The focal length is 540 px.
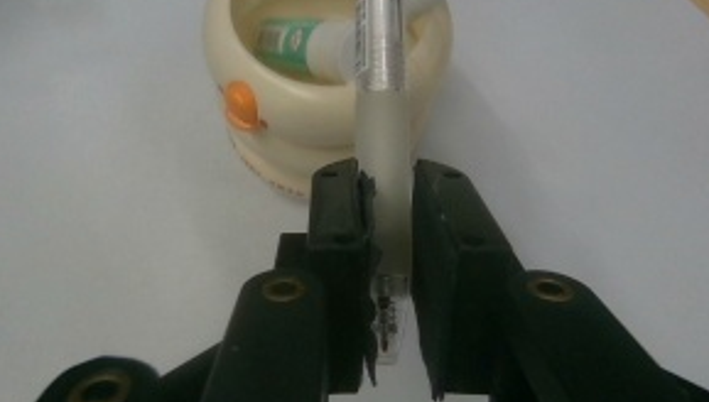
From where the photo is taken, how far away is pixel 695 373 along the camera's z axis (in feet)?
0.871

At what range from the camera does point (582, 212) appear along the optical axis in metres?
0.290

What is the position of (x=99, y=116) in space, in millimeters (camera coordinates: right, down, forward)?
(-142, -47, 290)

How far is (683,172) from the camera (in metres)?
0.303

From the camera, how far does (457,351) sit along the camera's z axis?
0.079m

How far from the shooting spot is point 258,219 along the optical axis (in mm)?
276

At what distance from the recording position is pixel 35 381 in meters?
0.242

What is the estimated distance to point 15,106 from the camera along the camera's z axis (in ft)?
0.945

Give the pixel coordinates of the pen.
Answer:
(383, 69)

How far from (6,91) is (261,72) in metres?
0.191

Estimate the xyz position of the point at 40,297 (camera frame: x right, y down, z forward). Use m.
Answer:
(-0.153, 0.047, 0.254)

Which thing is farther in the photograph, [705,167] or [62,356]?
[705,167]

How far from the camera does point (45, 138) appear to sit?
0.283 metres

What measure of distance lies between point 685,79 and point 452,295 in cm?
32.2

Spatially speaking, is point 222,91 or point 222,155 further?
point 222,155

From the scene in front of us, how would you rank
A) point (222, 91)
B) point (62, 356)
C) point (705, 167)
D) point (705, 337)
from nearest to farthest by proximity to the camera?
1. point (222, 91)
2. point (62, 356)
3. point (705, 337)
4. point (705, 167)

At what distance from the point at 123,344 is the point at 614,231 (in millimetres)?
255

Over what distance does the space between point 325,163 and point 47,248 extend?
0.497 feet
